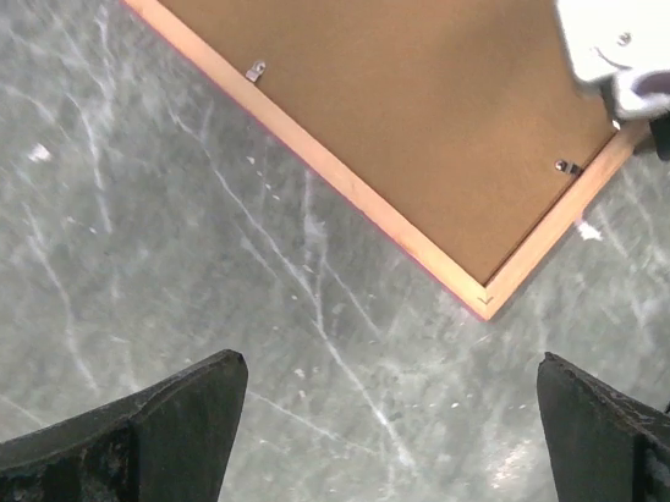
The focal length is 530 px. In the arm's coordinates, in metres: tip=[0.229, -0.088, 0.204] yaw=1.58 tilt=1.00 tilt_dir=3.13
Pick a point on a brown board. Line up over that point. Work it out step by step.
Brown board: at (428, 98)
Going straight down, the gripper lands at: (394, 356)
Error right in the picture ≈ 0.021 m
Error up in the picture ≈ 0.173 m
Picture right, in the arm's axes = (cos(yaw), sin(yaw)) = (cos(1.58), sin(1.58)) = (-0.009, 1.000)
Picture up, in the arm's axes = (-sin(yaw), cos(yaw)) = (-1.000, -0.009)
Move = error right × picture right + error up × picture up = 0.021 × (-0.009, 1.000) + 0.173 × (-1.000, -0.009) = (-0.173, 0.019) m
Target = tip + move = (0.229, -0.088) + (-0.173, 0.019) = (0.056, -0.069) m
Distance to move = √((-0.173)² + 0.019²) = 0.174 m
Lined up before the move (within 0.02 m)? 0.174 ≥ 0.02, so no
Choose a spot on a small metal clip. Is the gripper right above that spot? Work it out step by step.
Small metal clip: at (254, 72)
Going straight down, the gripper lands at: (394, 356)
Error right in the picture ≈ -0.094 m
Error up in the picture ≈ 0.186 m
Picture right, in the arm's axes = (cos(yaw), sin(yaw)) = (cos(1.58), sin(1.58)) = (-0.009, 1.000)
Picture up, in the arm's axes = (-sin(yaw), cos(yaw)) = (-1.000, -0.009)
Move = error right × picture right + error up × picture up = -0.094 × (-0.009, 1.000) + 0.186 × (-1.000, -0.009) = (-0.185, -0.096) m
Target = tip + move = (0.229, -0.088) + (-0.185, -0.096) = (0.044, -0.184) m
Distance to move = √((-0.185)² + (-0.096)²) = 0.208 m
Lined up (within 0.02 m)? 0.208 ≥ 0.02, so no
